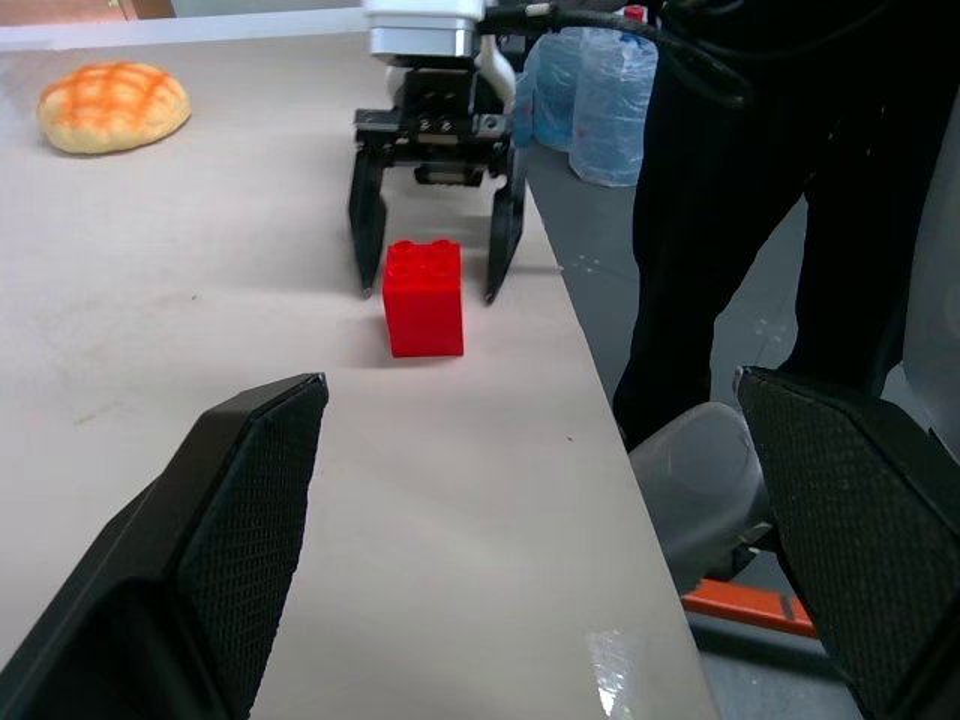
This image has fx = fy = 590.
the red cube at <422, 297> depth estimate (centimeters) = 22.2
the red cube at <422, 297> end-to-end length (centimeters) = 4.5
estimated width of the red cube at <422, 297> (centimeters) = 2.9
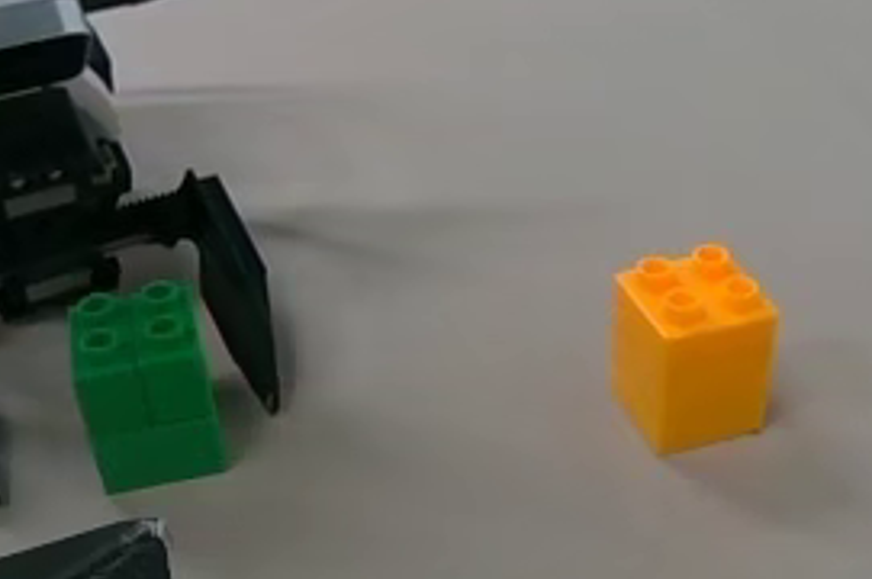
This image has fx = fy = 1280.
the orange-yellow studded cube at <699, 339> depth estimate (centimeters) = 30.9
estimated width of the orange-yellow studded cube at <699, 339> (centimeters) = 4.2
